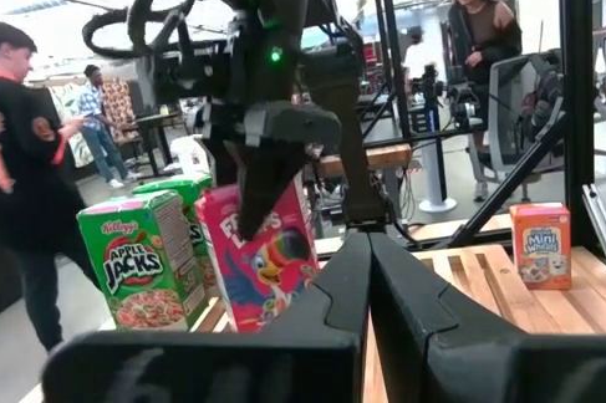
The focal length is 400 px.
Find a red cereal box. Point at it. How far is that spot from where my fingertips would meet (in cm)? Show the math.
Where the fingertips would meet: at (372, 252), depth ≈ 11.0 cm
Red cereal box: at (264, 254), depth ≈ 31.6 cm
Ahead = object depth - fingertip depth = 31.6 - 11.0 = 20.6 cm
Right of the fingertips ≈ -6.5 cm
Down from the fingertips ≈ 3.8 cm
Distance = sqrt(ahead^2 + right^2 + down^2) = sqrt(20.6^2 + (-6.5)^2 + 3.8^2) = 21.9 cm
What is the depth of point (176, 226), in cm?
35.0
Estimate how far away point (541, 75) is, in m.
1.996
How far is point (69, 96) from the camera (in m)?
4.579
